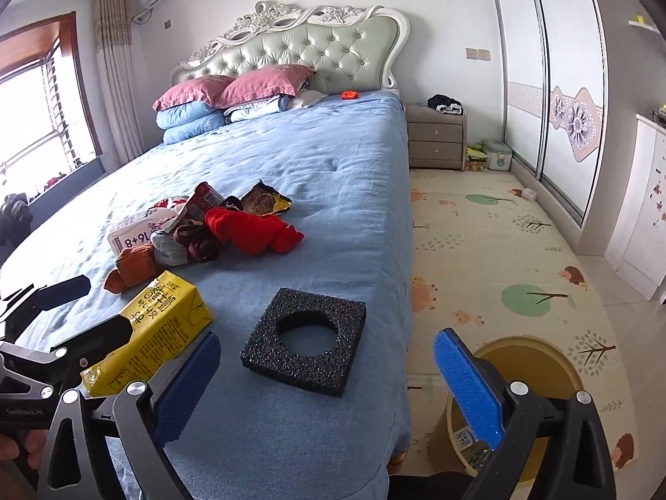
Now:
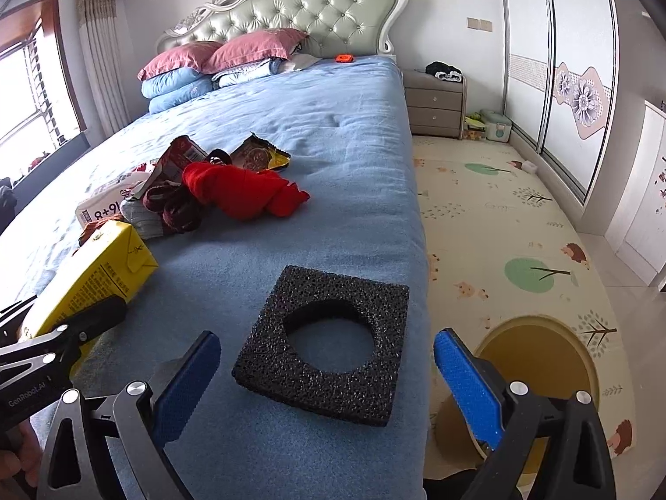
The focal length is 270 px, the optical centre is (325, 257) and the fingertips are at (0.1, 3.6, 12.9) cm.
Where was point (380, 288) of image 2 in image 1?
[344, 303]
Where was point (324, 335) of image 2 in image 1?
[306, 335]
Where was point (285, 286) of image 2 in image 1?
[278, 301]
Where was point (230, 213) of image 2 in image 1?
[241, 249]
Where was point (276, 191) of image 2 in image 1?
[277, 232]
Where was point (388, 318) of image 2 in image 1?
[346, 323]
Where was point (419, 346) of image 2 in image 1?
[376, 349]
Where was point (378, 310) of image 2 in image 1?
[340, 317]
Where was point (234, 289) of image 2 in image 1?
[243, 305]
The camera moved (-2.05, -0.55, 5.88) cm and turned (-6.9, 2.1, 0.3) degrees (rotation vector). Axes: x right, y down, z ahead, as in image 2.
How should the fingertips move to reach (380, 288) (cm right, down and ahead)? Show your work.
Same point in image 1: (344, 303)
Lens distortion: small
With the camera's turn undone = (344, 303) rotated by (6.9, -2.1, -0.3) degrees = (334, 270)
Disparity in x = 334 - 380 = -46 px
Pixels from centre = 334 - 325 = 9 px
Depth = (focal length × move right - pixels from centre × move ahead) / disparity = (270 × (-2.05) - 9 × 5.88) / (-46) = (-553.5 - 52.92) / (-46) = -606.42 / (-46) = 13.2 cm
Right of the camera = (x - centre x) × depth / focal length = (380 - 325) × 13.2 / 270 = 2.7 cm
Down from the camera = (y - centre y) × depth / focal length = (288 - 257) × 13.2 / 270 = 1.5 cm
From the fingertips = (right, down, depth) - fingertips = (2.7, 1.5, 13.2) - (0.1, 3.6, 12.9) = (2.6, -2.1, 0.3) cm
Between the fingers? no
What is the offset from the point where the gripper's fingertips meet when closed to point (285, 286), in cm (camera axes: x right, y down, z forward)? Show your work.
Same point in image 1: (278, 301)
Lens distortion: small
With the camera's turn undone = (278, 301) rotated by (6.9, -2.1, -0.3) degrees = (269, 269)
Disparity in y = 269 - 286 = -17 px
Pixels from centre = 269 - 257 = 12 px
Depth = (focal length × move down - pixels from centre × move ahead) / disparity = (270 × (-0.55) - 12 × 5.88) / (-17) = (-148.5 - 70.56) / (-17) = -219.06 / (-17) = 12.9 cm
Right of the camera = (x - centre x) × depth / focal length = (285 - 325) × 12.9 / 270 = -1.9 cm
Down from the camera = (y - centre y) × depth / focal length = (286 - 257) × 12.9 / 270 = 1.4 cm
From the fingertips = (right, down, depth) - fingertips = (-1.9, 1.4, 12.9) - (0.1, 3.6, 12.9) = (-2.0, -2.2, 0.0) cm
Between the fingers? no
